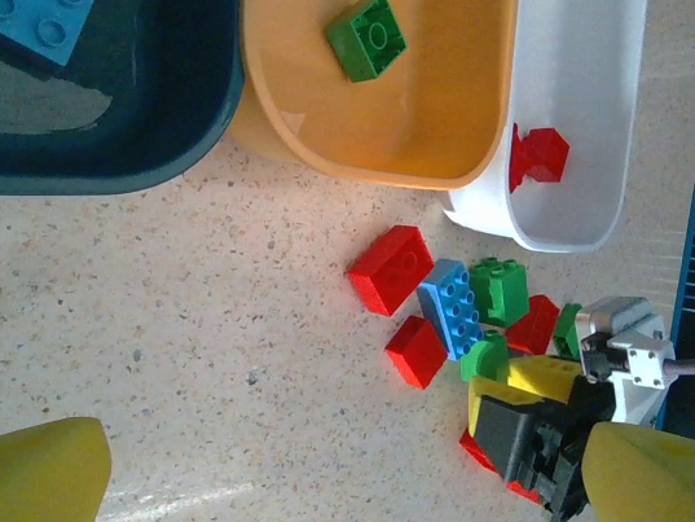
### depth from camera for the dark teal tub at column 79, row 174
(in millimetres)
152mm

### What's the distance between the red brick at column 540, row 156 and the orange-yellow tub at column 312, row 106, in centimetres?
20.0cm

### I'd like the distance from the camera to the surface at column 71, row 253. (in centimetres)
20.5cm

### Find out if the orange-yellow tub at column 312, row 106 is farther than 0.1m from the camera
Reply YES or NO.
YES

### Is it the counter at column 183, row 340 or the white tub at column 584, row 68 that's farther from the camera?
the white tub

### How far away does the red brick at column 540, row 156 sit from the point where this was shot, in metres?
0.381m

